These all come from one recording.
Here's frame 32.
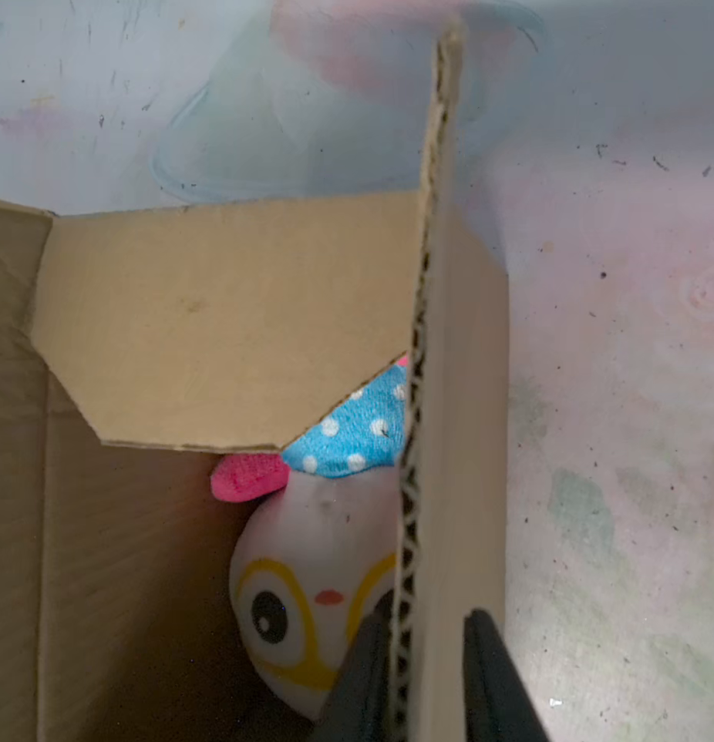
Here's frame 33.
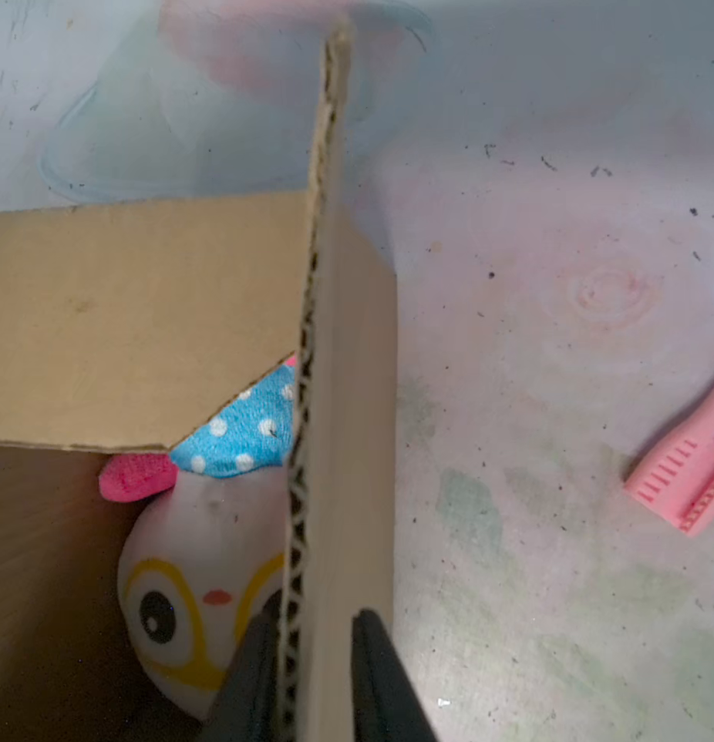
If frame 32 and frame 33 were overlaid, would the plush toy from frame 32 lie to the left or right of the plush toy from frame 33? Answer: Right.
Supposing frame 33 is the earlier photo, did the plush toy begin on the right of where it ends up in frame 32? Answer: No.
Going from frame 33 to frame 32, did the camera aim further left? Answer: Yes.
